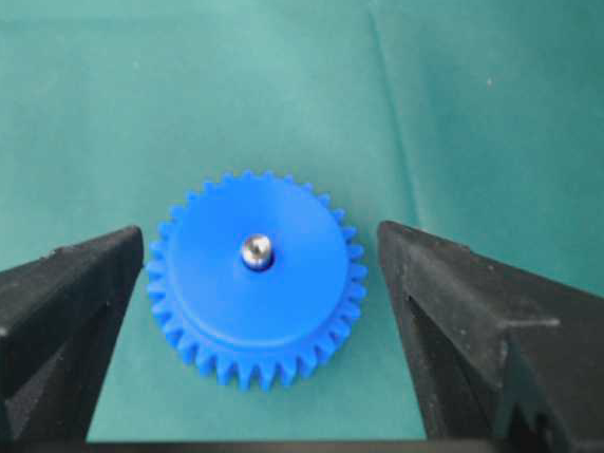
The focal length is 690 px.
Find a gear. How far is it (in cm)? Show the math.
Position in the image: (256, 279)
Opposite edges: (170, 344), (343, 212)
Size in the image = sqrt((343 - 170)^2 + (344 - 212)^2) = 218 px
True size ≈ 9.1 cm
Depth = focal length * true size / size in the image = 690 * 9.1 / 218 = 28.8 cm
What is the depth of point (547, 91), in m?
0.353
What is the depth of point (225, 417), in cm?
28.8
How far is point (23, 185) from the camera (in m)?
0.323
